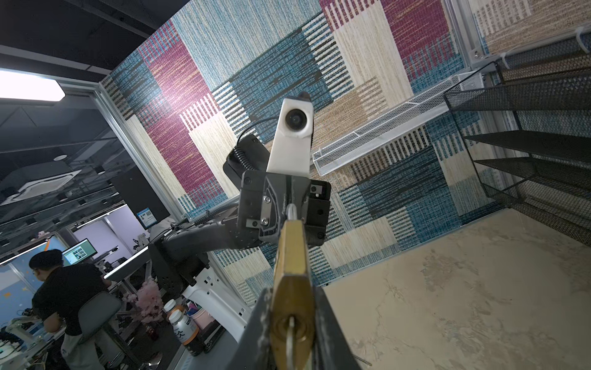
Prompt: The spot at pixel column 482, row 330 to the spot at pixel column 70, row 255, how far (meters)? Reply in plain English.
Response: I'd say 3.733 metres.

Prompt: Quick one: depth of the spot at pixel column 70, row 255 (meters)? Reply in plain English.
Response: About 2.499 metres.

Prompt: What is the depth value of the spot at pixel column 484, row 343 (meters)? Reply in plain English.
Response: Around 0.382 metres.

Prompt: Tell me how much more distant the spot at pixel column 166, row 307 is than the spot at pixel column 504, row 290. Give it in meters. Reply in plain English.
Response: Roughly 0.311 metres farther from the camera.

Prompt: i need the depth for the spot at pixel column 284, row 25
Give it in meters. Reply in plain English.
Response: It's about 0.592 metres away.

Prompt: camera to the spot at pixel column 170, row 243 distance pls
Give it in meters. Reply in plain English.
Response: Estimated at 0.394 metres.

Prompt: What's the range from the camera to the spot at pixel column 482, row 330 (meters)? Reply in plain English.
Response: I'd estimate 0.399 metres.

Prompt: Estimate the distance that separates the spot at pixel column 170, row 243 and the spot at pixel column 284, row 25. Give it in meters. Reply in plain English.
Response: Approximately 0.600 metres.

